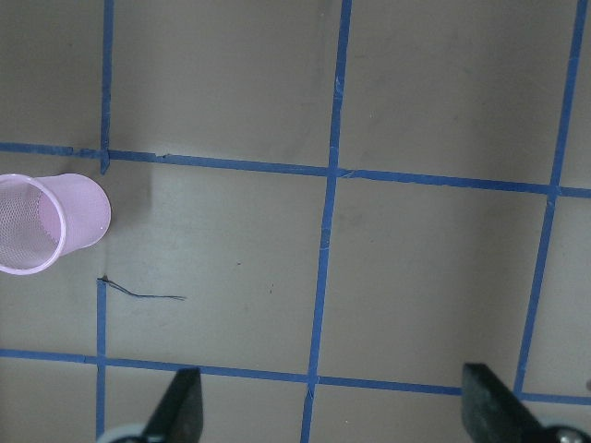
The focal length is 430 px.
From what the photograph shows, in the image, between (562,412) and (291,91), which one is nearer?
(291,91)

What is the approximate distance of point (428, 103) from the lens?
1.479ft

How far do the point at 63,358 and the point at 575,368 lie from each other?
0.595m

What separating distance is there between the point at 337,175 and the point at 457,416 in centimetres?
31.7

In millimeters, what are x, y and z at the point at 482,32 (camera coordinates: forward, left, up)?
(439, -190, 194)

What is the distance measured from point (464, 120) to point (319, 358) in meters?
0.308

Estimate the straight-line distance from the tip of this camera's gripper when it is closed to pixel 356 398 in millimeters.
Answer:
378

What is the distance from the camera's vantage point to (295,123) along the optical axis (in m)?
0.456

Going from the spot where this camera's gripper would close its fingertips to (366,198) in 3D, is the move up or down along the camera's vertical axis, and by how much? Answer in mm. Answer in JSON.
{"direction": "up", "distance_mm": 82}

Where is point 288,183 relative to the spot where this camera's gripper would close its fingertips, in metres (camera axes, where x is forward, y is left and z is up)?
(0.306, 0.021, 0.099)

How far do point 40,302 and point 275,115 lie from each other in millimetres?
343

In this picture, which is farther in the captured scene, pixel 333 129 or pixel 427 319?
pixel 427 319

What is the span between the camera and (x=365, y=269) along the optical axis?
479mm

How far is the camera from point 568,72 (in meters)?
0.443

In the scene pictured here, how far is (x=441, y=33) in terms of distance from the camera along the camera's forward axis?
1.444ft

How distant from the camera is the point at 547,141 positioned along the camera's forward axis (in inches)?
17.88

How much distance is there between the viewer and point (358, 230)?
18.60 inches

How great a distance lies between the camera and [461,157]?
1.504 ft

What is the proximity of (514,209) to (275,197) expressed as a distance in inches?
10.23

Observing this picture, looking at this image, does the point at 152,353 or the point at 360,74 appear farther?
the point at 152,353

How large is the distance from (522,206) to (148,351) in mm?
450

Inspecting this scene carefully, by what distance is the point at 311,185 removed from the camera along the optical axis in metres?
0.466

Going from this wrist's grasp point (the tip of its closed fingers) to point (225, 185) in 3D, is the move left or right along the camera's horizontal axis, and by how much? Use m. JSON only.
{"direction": "left", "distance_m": 0.090}

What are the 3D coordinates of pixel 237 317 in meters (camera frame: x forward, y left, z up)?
(0.490, 0.068, -0.110)

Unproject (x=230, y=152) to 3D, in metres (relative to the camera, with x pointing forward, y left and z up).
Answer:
(0.462, 0.072, 0.074)
